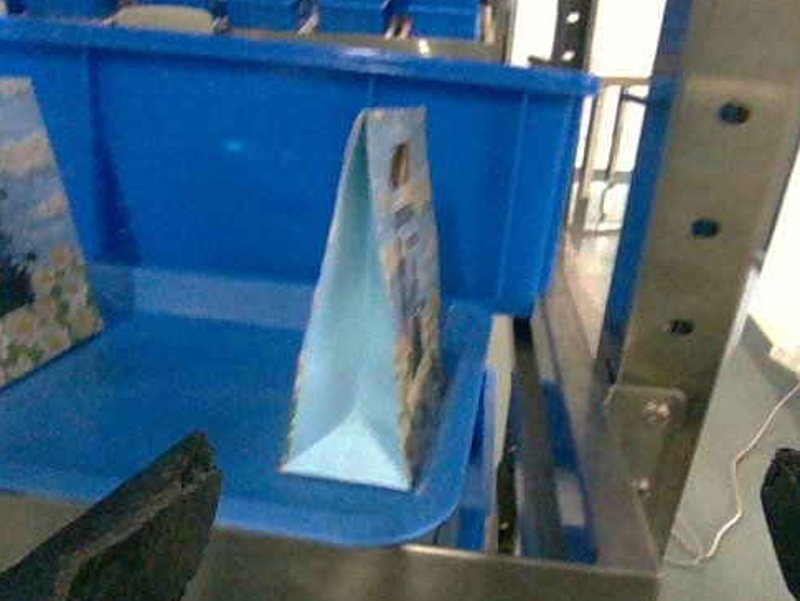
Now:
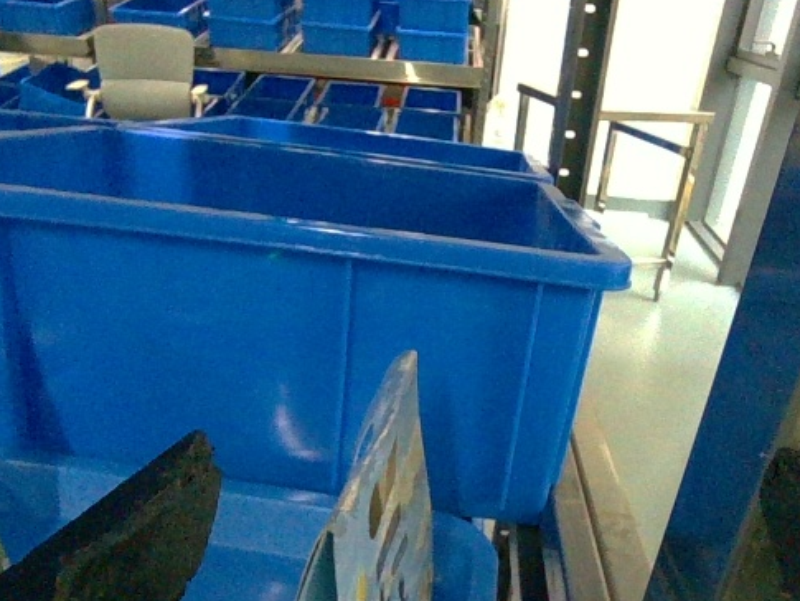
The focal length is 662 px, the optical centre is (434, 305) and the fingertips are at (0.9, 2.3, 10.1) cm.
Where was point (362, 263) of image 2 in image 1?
[381, 80]
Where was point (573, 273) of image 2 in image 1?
[552, 82]
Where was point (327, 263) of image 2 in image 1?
[353, 83]
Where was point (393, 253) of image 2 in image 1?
[407, 69]
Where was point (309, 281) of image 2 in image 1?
[339, 98]
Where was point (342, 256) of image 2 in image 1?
[365, 74]
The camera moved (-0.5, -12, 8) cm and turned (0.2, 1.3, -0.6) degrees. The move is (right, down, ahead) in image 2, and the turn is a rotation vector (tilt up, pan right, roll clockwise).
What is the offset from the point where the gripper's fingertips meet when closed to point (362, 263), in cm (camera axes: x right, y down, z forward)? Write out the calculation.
Match in image 1: (381, 80)
Lens distortion: small
With the camera's turn undone = (381, 80) rotated by (-0.2, -1.3, 0.6) degrees = (368, 81)
Parallax in y = 81 - 263 = -182 px
Pixels from centre = 81 - 305 = -224 px
Depth = (focal length · move down - pixels from centre · move ahead) / parallax = (662 · (-12) - (-224) · 8) / (-182) = (-7944 - (-1792)) / (-182) = -6152 / (-182) = 33.8 cm
Right of the camera = (x - centre x) · depth / focal length = (362 - 434) · 33.8 / 662 = -3.7 cm
Down from the camera = (y - centre y) · depth / focal length = (263 - 305) · 33.8 / 662 = -2.1 cm
Offset = (right, down, depth) - fingertips = (-3.7, -2.1, 33.8) - (0.9, 2.3, 10.1) = (-4.6, -4.4, 23.7) cm
Between the fingers? no
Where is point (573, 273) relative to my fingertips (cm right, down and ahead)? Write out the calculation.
Match in image 1: (552, 82)
Lens distortion: small
With the camera's turn undone = (552, 82) rotated by (-0.2, -1.3, 0.6) degrees = (539, 87)
Parallax in y = 87 - 273 = -186 px
Pixels from centre = 87 - 305 = -218 px
Depth = (focal length · move down - pixels from centre · move ahead) / parallax = (662 · (-12) - (-218) · 8) / (-186) = (-7944 - (-1744)) / (-186) = -6200 / (-186) = 33.3 cm
Right of the camera = (x - centre x) · depth / focal length = (573 - 434) · 33.3 / 662 = 7.0 cm
Down from the camera = (y - centre y) · depth / focal length = (273 - 305) · 33.3 / 662 = -1.6 cm
Offset = (right, down, depth) - fingertips = (7.0, -1.6, 33.3) - (0.9, 2.3, 10.1) = (6.1, -3.9, 23.2) cm
Between the fingers? no
